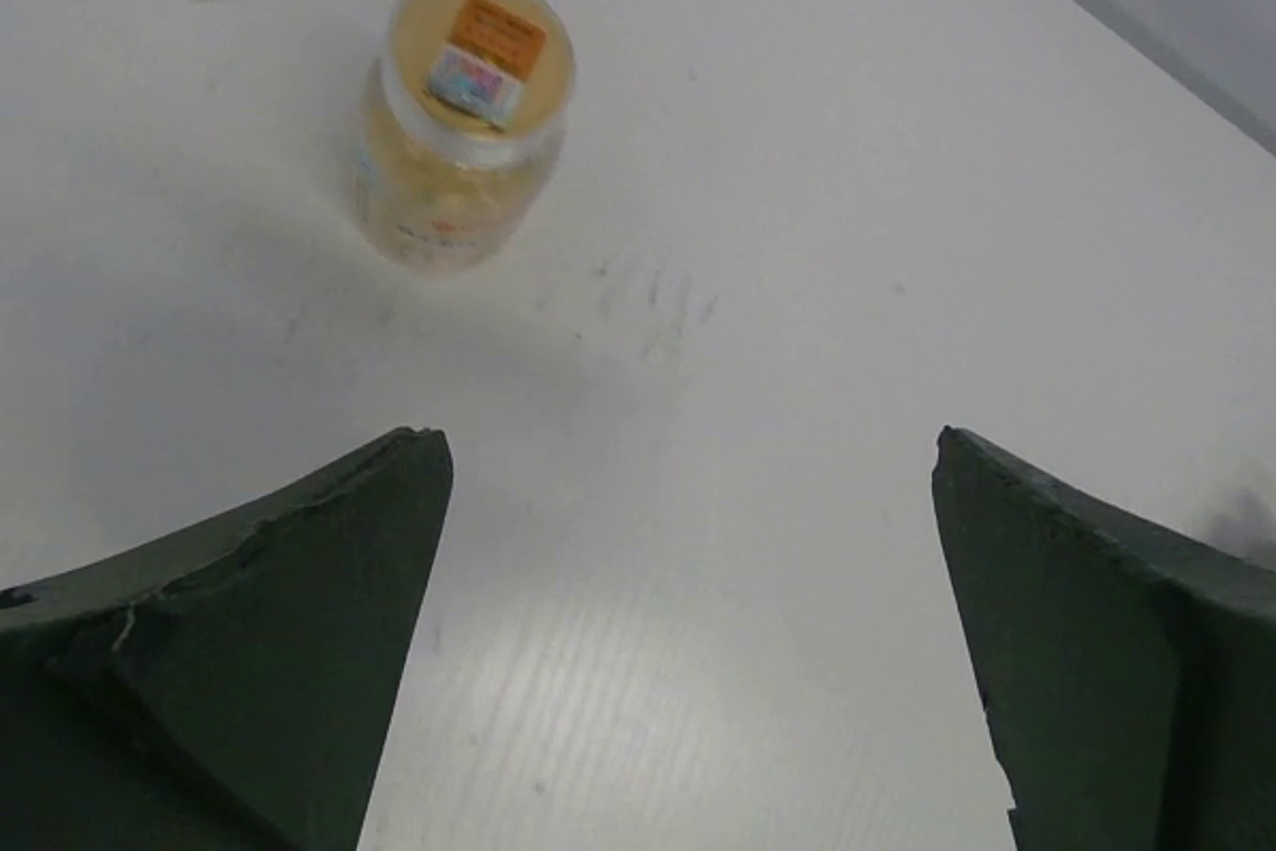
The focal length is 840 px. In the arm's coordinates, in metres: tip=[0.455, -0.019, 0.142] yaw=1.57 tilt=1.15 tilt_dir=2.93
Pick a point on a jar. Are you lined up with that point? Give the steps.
Jar: pixel (473, 80)
Spot straight below the gripper: (527, 484)
Offset right in the picture ≈ -0.038 m
Offset up in the picture ≈ 0.076 m
Picture right, in the arm's axes = (cos(yaw), sin(yaw)) = (cos(1.57), sin(1.57)) = (0.001, 1.000)
Picture up, in the arm's axes = (-sin(yaw), cos(yaw)) = (-1.000, 0.001)
Move = offset right × picture right + offset up × picture up = -0.038 × (0.001, 1.000) + 0.076 × (-1.000, 0.001) = (-0.076, -0.038) m
Target = tip + move = (0.455, -0.019) + (-0.076, -0.038) = (0.379, -0.057) m
Distance to move = √((-0.076)² + (-0.038)²) = 0.085 m
Lined up (within 0.02 m)? 0.085 ≥ 0.02, so no
